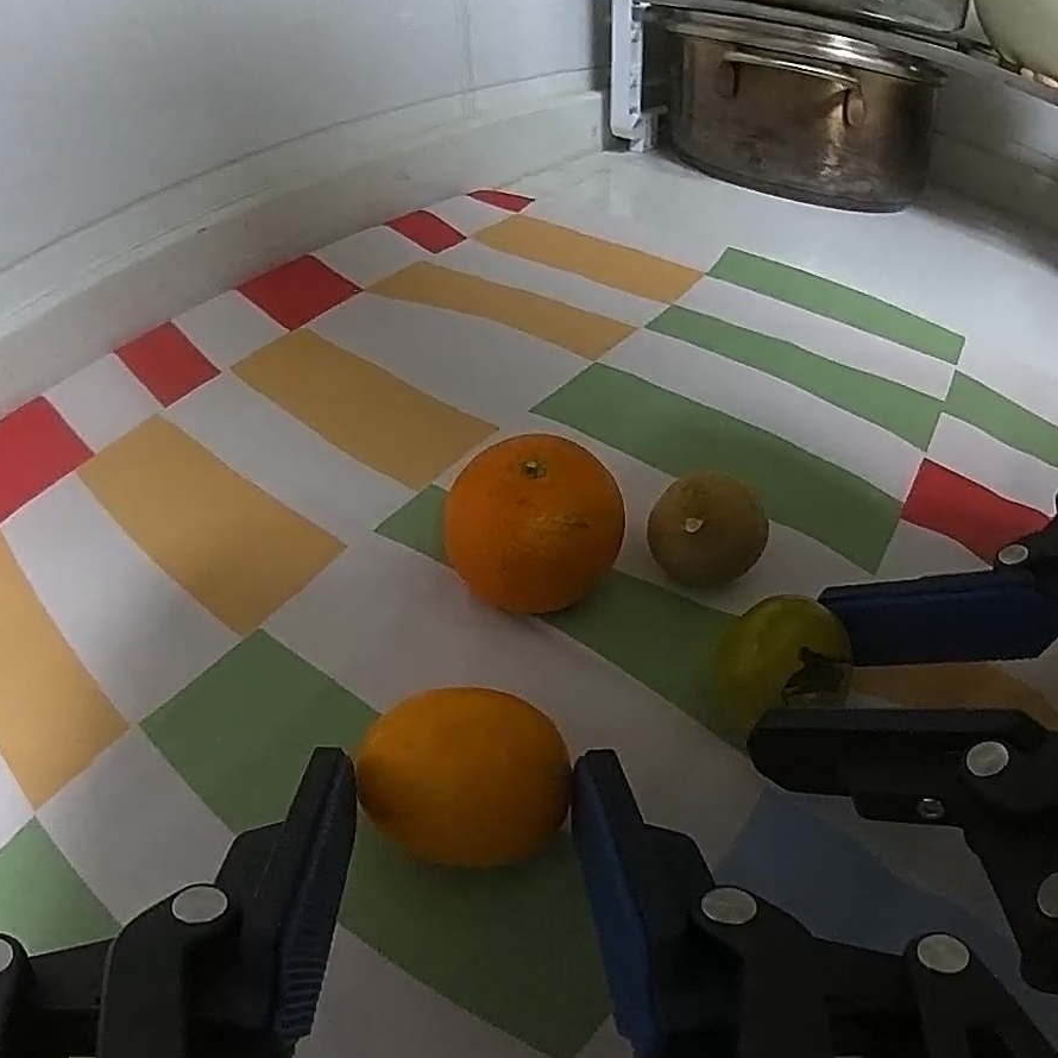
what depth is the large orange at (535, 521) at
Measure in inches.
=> 6.0 in
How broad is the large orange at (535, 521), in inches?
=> 1.6 in
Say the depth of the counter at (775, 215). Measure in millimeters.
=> 361 mm
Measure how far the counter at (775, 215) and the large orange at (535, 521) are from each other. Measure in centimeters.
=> 33.7 cm
